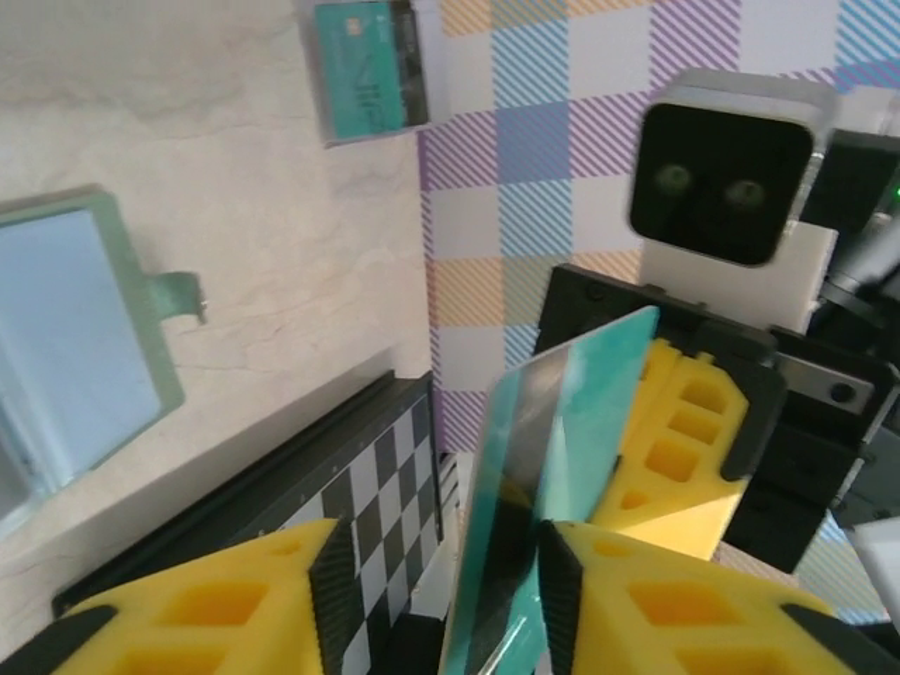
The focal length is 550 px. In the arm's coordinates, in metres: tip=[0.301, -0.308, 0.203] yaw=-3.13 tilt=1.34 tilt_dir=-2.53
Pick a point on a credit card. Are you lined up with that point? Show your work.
Credit card: at (563, 464)
Spot straight below the gripper: (446, 548)
Gap right in the image: about 0.005 m
Gap up in the image: about 0.014 m
Image right, in the arm's axes = (cos(yaw), sin(yaw)) = (cos(-3.13), sin(-3.13)) = (-1.000, -0.012)
Image up, in the arm's axes = (-sin(yaw), cos(yaw)) = (0.012, -1.000)
Move = gap right * image right + gap up * image up = 0.005 * (-1.000, -0.012) + 0.014 * (0.012, -1.000) = (-0.005, -0.014) m
Target = tip + move = (0.301, -0.308) + (-0.005, -0.014) = (0.296, -0.322) m
Distance to move = sqrt((-0.005)^2 + (-0.014)^2) = 0.015 m
Lined up (within 0.02 m)? 0.015 < 0.02, so yes
